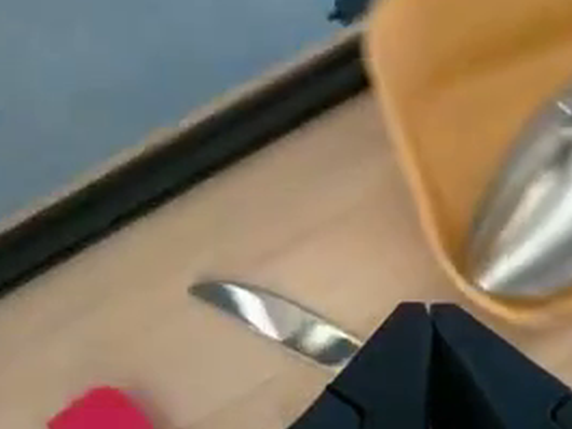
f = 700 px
What's the z-distance of the spot at [128, 1] from the camera?
[A] 234.7 cm [B] 145.4 cm
B
What is the depth value of the spot at [173, 238]?
[A] 23.3 cm [B] 34.0 cm
B
Camera-wise, the spot at [454, 358] or the spot at [545, 307], which is closer?
[A] the spot at [454, 358] [B] the spot at [545, 307]
A
Which of the spot at [63, 115] and the spot at [400, 404] is at the greater distance from the camera?
[A] the spot at [63, 115] [B] the spot at [400, 404]
A
Along the viewing direction, how far away is the spot at [521, 78]?
[A] 9.5 cm [B] 32.4 cm [C] 14.3 cm [D] 21.5 cm
B
